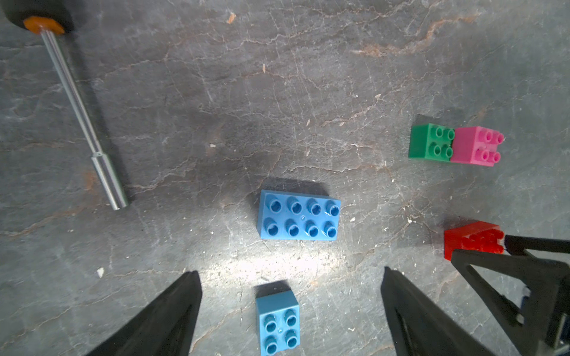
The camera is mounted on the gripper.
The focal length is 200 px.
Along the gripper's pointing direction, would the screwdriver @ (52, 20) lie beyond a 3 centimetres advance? Yes.
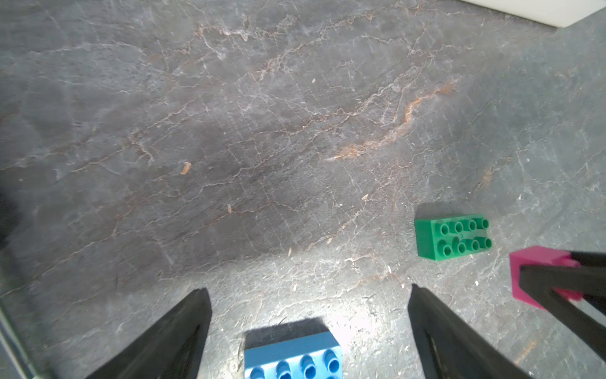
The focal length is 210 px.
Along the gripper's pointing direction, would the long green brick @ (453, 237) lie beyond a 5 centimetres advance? Yes.
